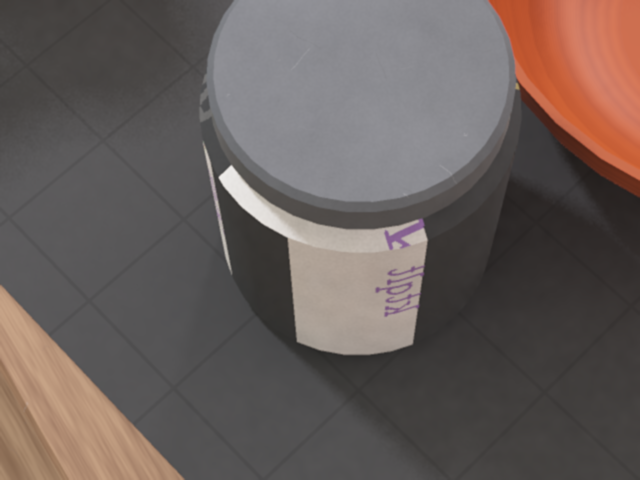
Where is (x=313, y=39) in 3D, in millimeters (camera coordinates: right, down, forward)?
(-2, -54, 373)

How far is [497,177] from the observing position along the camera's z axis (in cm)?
37.7

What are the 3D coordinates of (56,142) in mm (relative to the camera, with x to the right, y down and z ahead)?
(-92, -34, 487)

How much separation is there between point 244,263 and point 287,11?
83mm

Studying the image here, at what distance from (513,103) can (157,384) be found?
151 millimetres

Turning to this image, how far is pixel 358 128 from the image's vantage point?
0.36 meters

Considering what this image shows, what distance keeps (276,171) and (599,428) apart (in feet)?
0.50

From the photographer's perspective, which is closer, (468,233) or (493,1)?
(468,233)

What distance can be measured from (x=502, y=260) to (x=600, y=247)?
33 millimetres

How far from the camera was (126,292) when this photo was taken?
46.4cm

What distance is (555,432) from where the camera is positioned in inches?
17.45

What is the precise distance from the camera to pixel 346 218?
359 mm

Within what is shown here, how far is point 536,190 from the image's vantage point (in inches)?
18.77

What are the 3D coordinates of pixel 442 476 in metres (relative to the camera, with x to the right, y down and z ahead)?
(0.038, 0.074, 0.438)

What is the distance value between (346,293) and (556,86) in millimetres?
124

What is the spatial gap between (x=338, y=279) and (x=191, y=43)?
14.8cm

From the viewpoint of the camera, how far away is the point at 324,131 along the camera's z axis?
0.36 m

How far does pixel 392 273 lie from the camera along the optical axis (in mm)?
386

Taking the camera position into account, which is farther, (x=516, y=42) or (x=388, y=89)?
(x=516, y=42)

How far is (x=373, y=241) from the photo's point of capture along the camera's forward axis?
0.37 meters
